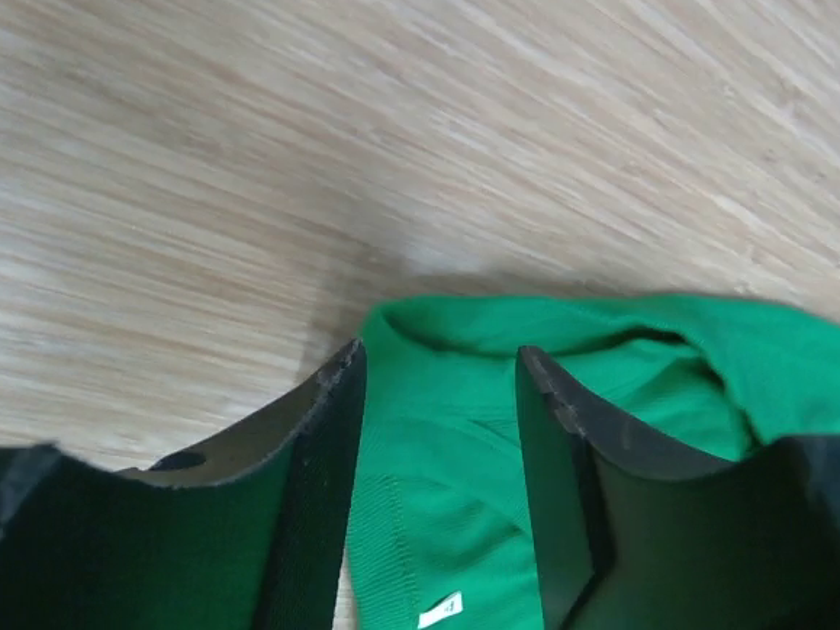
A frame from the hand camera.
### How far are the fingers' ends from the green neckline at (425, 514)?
3.3 in.

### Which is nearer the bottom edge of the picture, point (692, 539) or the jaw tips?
Point (692, 539).

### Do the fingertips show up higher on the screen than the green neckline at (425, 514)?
Yes.

